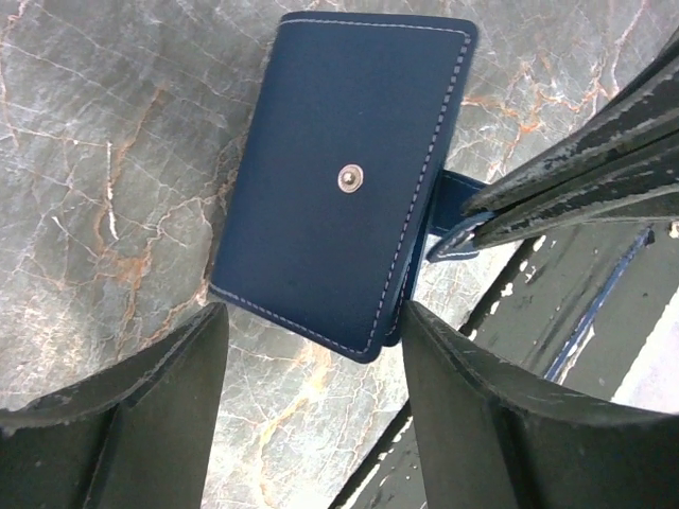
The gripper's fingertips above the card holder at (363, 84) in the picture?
no

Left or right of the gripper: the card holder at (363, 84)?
right

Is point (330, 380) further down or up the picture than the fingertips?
down

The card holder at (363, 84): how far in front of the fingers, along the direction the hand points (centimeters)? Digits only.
5

